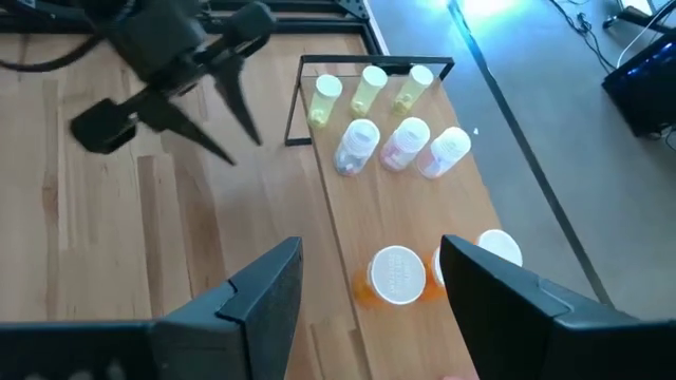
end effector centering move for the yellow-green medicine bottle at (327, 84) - left: 28 millimetres, then up: 33 millimetres
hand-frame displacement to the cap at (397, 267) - right: 31 millimetres, then down: 96 millimetres, then forward: 135 millimetres
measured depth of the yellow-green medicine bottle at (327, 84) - 347 millimetres
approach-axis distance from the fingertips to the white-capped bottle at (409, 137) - 240 millimetres
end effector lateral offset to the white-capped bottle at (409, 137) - right: 53 millimetres
